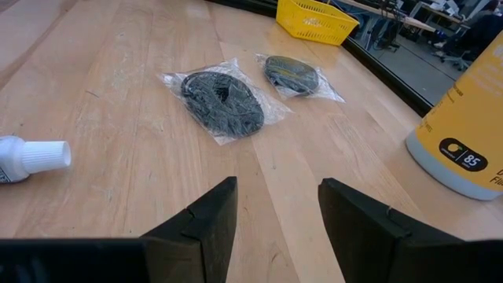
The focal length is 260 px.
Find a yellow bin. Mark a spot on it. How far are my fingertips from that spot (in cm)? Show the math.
Where the fingertips would meet: at (278, 187), depth ≈ 10.9 cm
Yellow bin: at (313, 20), depth ≈ 49.6 cm
Forward = object depth - fingertip depth = 49.6 - 10.9 = 38.7 cm
Right of the fingertips ≈ 10.6 cm
Down from the fingertips ≈ -25.9 cm
Distance = √(forward² + right² + down²) = √(38.7² + 10.6² + (-25.9)²) = 47.8 cm
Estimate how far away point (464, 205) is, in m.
0.26
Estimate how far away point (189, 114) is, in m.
0.23
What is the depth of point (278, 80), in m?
0.32
